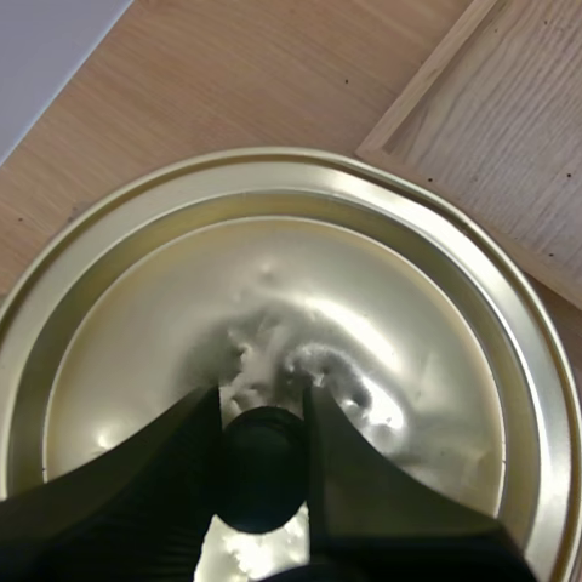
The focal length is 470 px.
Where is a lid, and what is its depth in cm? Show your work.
Position in the image: (268, 272)
Opposite edges: (0, 311), (573, 383)
Size in pixels = sqrt((573 - 0)^2 + (383 - 311)^2) = 578 px
Real size: about 16.1 cm
Depth = focal length * real size / size in pixels = 470 * 16.1 / 578 = 13.1 cm
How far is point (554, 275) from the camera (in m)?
0.182
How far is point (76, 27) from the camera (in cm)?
23.6
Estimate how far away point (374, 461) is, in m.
0.083
